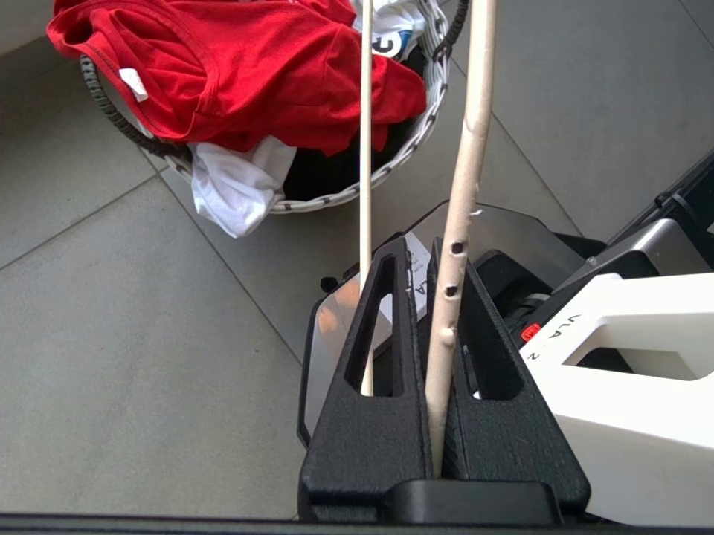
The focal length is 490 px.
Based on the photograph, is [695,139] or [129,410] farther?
[695,139]

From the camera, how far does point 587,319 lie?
400 mm

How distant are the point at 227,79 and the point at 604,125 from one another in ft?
2.950

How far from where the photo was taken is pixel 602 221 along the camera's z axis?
1.014 metres

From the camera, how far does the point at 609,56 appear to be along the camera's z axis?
1.072m

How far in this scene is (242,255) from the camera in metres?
0.848

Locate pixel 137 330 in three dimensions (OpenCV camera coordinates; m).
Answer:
(-0.360, 0.103, 0.802)

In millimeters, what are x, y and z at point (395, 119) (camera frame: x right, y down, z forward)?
(44, -170, 556)

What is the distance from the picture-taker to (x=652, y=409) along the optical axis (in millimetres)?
259

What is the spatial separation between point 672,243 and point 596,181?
24.26 inches

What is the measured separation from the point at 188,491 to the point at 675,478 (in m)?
0.748

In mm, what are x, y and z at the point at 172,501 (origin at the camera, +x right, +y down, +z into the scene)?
(-299, 380, 783)

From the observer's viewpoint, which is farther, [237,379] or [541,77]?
[541,77]

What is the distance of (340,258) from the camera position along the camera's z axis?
0.878 m

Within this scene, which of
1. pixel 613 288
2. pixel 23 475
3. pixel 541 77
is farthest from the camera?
pixel 541 77

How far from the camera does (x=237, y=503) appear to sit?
2.625 ft

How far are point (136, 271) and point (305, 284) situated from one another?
0.915 ft

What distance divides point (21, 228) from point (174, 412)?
1.259ft

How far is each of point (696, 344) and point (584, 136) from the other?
32.52 inches

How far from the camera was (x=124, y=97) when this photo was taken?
455 mm

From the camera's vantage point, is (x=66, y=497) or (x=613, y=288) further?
(x=66, y=497)

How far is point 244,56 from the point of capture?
0.478m

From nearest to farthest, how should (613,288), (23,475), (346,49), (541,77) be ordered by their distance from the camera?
(613,288), (346,49), (23,475), (541,77)
